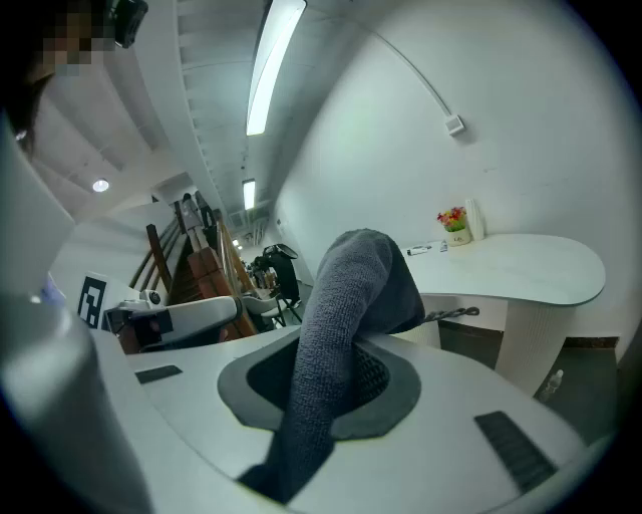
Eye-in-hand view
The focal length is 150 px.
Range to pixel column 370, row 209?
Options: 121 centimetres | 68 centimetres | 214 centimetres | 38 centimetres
121 centimetres
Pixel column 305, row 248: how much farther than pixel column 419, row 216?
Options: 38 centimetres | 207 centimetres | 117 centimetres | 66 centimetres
207 centimetres
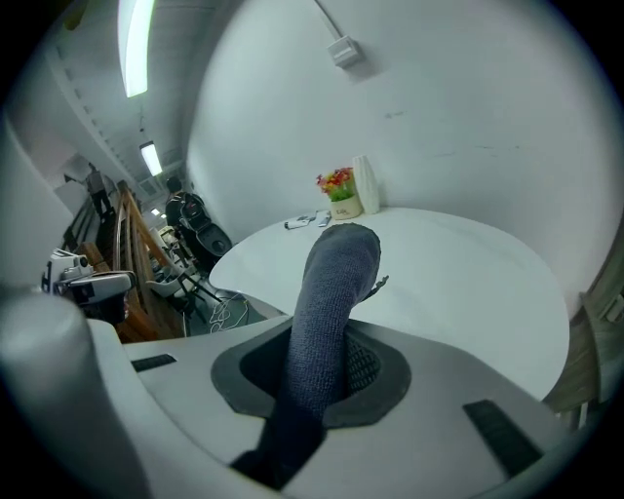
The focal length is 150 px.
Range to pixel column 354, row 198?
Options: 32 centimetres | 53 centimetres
53 centimetres
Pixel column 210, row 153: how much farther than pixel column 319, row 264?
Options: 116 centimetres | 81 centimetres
116 centimetres
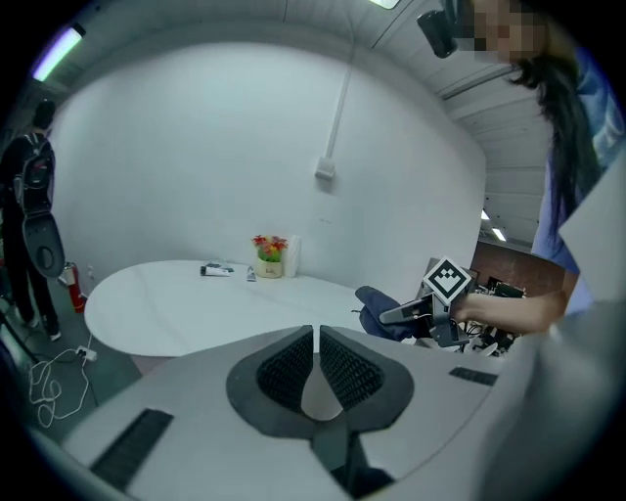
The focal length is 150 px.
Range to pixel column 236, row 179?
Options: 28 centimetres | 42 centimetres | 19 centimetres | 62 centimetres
62 centimetres
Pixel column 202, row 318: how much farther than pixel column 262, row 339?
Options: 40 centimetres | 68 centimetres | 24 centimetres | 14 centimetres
24 centimetres
